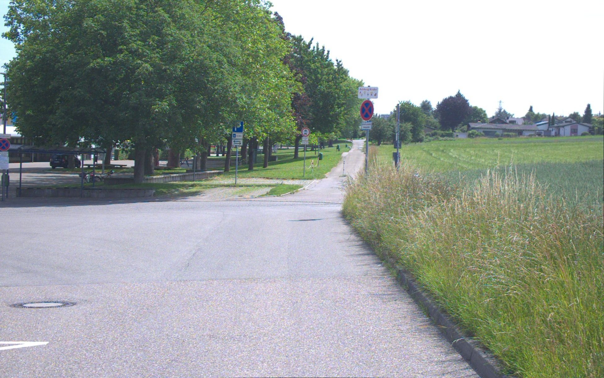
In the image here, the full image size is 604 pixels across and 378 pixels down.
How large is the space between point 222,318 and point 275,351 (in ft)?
6.91

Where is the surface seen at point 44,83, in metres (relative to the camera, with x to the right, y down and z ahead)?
(-12.66, -5.02, 53.43)

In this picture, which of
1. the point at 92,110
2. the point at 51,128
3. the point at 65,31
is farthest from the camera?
the point at 65,31

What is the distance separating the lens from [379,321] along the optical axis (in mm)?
10882

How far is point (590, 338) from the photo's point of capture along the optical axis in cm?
637

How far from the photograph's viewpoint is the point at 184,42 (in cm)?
5070

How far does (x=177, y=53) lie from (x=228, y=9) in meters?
13.3

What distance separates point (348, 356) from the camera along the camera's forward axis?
8.98 meters

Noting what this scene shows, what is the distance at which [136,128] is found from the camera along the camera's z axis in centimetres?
5041

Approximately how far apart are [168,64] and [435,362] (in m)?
41.7

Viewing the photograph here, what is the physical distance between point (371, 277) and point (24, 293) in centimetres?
469

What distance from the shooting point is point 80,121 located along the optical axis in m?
50.1

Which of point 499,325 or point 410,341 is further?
point 410,341

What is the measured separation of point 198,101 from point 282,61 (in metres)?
22.3

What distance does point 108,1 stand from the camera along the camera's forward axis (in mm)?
52255

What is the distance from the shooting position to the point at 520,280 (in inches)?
296

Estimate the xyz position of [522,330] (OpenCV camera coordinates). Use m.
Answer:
(1.66, 1.07, 8.02)

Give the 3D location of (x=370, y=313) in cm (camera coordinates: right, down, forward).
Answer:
(76, 137, 1164)

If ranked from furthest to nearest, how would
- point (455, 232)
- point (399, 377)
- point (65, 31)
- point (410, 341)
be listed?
point (65, 31)
point (455, 232)
point (410, 341)
point (399, 377)

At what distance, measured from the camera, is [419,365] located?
8638mm

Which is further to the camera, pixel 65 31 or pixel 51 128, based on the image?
pixel 65 31

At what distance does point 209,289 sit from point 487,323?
5.84m
